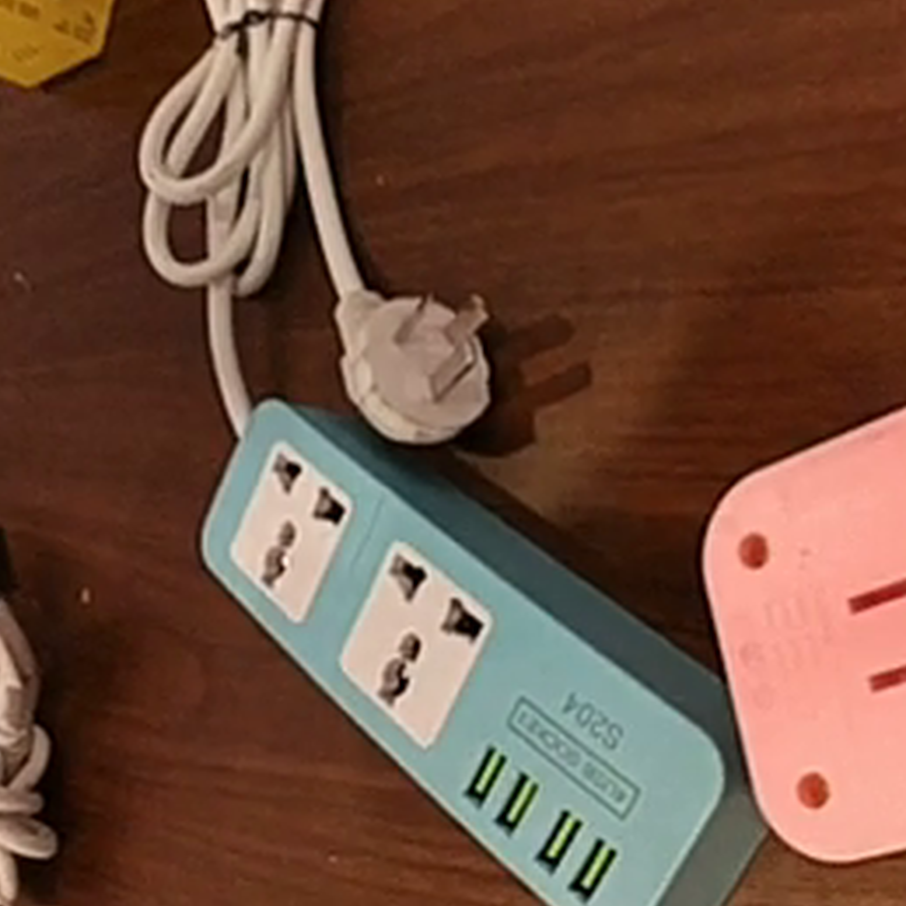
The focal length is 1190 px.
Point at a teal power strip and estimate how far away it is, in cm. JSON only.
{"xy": [554, 725], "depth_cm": 22.1}
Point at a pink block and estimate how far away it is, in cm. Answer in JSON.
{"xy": [897, 603], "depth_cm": 17.3}
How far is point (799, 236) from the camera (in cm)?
24.8
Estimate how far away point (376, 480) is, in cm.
26.3
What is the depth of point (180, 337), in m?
0.375
